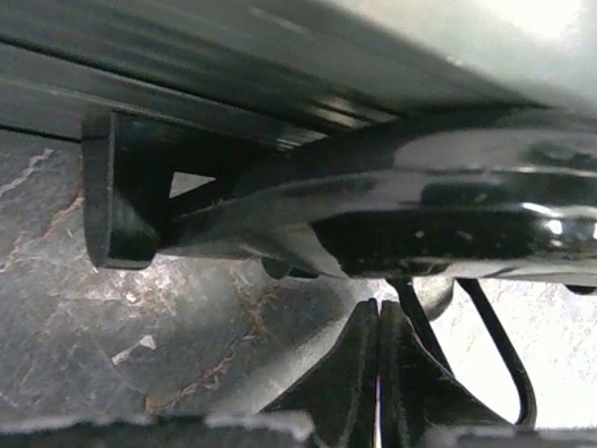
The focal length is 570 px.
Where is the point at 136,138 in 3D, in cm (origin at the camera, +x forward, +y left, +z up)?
(7.3, 1.9, 1.0)

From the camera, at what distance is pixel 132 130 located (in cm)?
7.3

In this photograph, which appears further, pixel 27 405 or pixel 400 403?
pixel 27 405

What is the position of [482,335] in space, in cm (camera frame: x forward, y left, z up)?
(18.3, -6.2, -3.7)

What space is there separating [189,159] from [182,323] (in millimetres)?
59

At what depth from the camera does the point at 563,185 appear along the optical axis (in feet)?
0.16

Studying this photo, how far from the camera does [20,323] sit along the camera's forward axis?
11.2 cm

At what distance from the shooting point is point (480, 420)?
72 mm

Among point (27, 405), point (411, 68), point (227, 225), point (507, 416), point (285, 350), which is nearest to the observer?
point (411, 68)

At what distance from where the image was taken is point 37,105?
0.07 metres

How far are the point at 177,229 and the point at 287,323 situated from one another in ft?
0.23

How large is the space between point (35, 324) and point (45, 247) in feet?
0.05

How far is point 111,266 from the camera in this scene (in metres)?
0.08

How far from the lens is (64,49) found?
0.172 feet

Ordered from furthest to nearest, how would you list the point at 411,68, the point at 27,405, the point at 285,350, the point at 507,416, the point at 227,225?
the point at 507,416
the point at 285,350
the point at 27,405
the point at 227,225
the point at 411,68

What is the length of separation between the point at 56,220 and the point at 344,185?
0.257ft

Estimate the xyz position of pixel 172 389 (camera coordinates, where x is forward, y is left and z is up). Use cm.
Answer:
(12.7, 2.6, -3.5)

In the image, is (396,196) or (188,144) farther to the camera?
(188,144)

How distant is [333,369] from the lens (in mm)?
97

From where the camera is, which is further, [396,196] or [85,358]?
[85,358]

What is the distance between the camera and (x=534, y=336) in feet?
0.66

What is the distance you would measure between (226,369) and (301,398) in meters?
0.05
